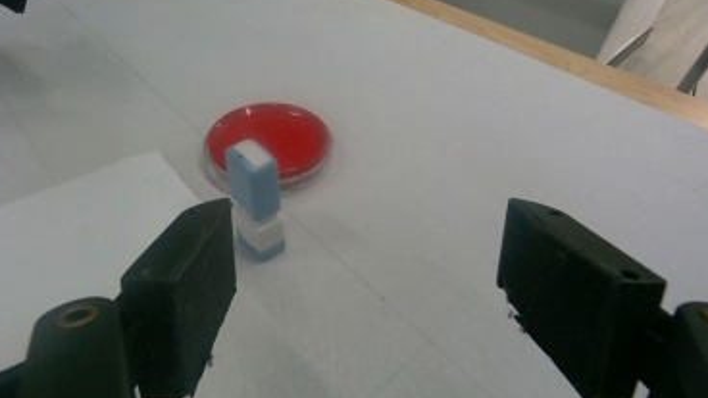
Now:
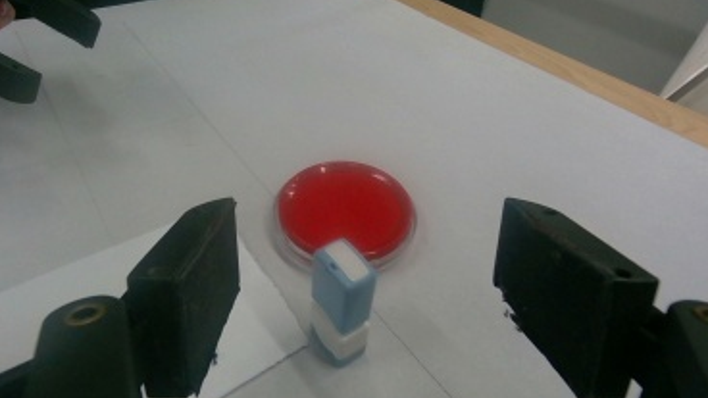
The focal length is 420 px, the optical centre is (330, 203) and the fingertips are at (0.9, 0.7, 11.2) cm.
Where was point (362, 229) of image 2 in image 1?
[283, 154]
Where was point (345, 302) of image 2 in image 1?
[252, 188]
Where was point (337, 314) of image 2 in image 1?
[248, 201]
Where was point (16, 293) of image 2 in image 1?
out of view
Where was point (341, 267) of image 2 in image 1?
[246, 156]
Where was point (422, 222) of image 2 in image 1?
[339, 148]
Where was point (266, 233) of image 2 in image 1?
[198, 167]
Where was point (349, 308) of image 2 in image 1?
[257, 194]
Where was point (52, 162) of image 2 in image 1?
out of view
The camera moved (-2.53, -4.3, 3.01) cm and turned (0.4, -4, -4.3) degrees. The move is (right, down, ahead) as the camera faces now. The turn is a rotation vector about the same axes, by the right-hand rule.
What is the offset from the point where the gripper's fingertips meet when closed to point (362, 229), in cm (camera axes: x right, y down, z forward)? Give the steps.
Same point in image 1: (283, 154)
Lens distortion: small
With the camera's turn undone = (283, 154) rotated by (-0.4, 4, 4.3) degrees = (316, 155)
Parallax in y = 155 − 229 = -74 px
Pixels from centre = 155 − 203 = -48 px
Depth = (focal length × move down − pixels from centre × move ahead) ÷ parallax = (420 × (-4.3) − (-48) × 3.01) ÷ (-74) = (-1806 − (-144.48)) ÷ (-74) = -1661.52 ÷ (-74) = 22.5 cm
Right of the camera = (x − centre x) × depth ÷ focal length = (362 − 330) × 22.5 ÷ 420 = 1.7 cm
Down from the camera = (y − centre y) × depth ÷ focal length = (229 − 203) × 22.5 ÷ 420 = 1.4 cm
From the fingertips = (right, down, depth) − fingertips = (1.7, 1.4, 22.5) − (0.9, 0.7, 11.2) = (0.8, 0.7, 11.3) cm
Between the fingers? no
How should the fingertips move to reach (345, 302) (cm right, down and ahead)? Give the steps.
Same point in image 1: (252, 188)
Lens distortion: small
With the camera's turn undone = (252, 188) rotated by (-0.4, 4, 4.3) degrees = (283, 186)
Parallax in y = 186 − 302 = -116 px
Pixels from centre = 186 − 203 = -17 px
Depth = (focal length × move down − pixels from centre × move ahead) ÷ parallax = (420 × (-4.3) − (-17) × 3.01) ÷ (-116) = (-1806 − (-51.17)) ÷ (-116) = -1754.83 ÷ (-116) = 15.1 cm
Right of the camera = (x − centre x) × depth ÷ focal length = (345 − 330) × 15.1 ÷ 420 = 0.5 cm
Down from the camera = (y − centre y) × depth ÷ focal length = (302 − 203) × 15.1 ÷ 420 = 3.6 cm
From the fingertips = (right, down, depth) − fingertips = (0.5, 3.6, 15.1) − (0.9, 0.7, 11.2) = (-0.4, 2.9, 3.9) cm
Between the fingers? no
